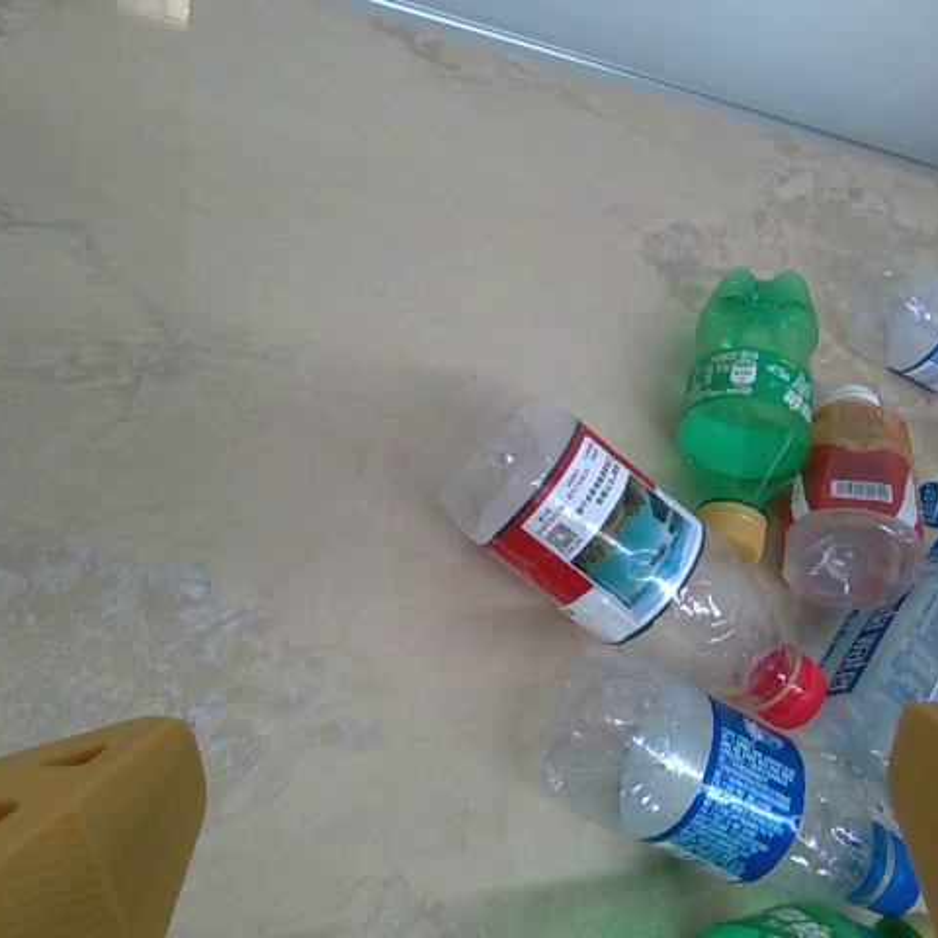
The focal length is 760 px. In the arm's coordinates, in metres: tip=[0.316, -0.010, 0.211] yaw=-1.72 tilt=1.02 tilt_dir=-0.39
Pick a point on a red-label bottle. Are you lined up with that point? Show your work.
Red-label bottle: pixel (602, 534)
Spot straight below the gripper: (316, 838)
Error right in the picture ≈ 0.077 m
Error up in the picture ≈ 0.098 m
Picture right, in the arm's axes = (cos(yaw), sin(yaw)) = (cos(-1.72), sin(-1.72)) = (-0.149, -0.989)
Picture up, in the arm's axes = (-sin(yaw), cos(yaw)) = (0.989, -0.149)
Move = error right × picture right + error up × picture up = 0.077 × (-0.149, -0.989) + 0.098 × (0.989, -0.149) = (0.085, -0.091) m
New position = tip + move = (0.316, -0.010) + (0.085, -0.091) = (0.401, -0.101) m
Distance to move = √(0.085² + (-0.091)²) = 0.125 m
Lined up (within 0.02 m)? 0.125 ≥ 0.02, so no
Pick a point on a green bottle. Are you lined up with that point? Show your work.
Green bottle: pixel (749, 382)
Spot straight below the gripper: (316, 838)
Error right in the picture ≈ 0.157 m
Error up in the picture ≈ 0.188 m
Picture right, in the arm's axes = (cos(yaw), sin(yaw)) = (cos(-1.72), sin(-1.72)) = (-0.149, -0.989)
Picture up, in the arm's axes = (-sin(yaw), cos(yaw)) = (0.989, -0.149)
Move = error right × picture right + error up × picture up = 0.157 × (-0.149, -0.989) + 0.188 × (0.989, -0.149) = (0.163, -0.183) m
New position = tip + move = (0.316, -0.010) + (0.163, -0.183) = (0.479, -0.193) m
Distance to move = √(0.163² + (-0.183)²) = 0.245 m
Lined up (within 0.02 m)? 0.245 ≥ 0.02, so no
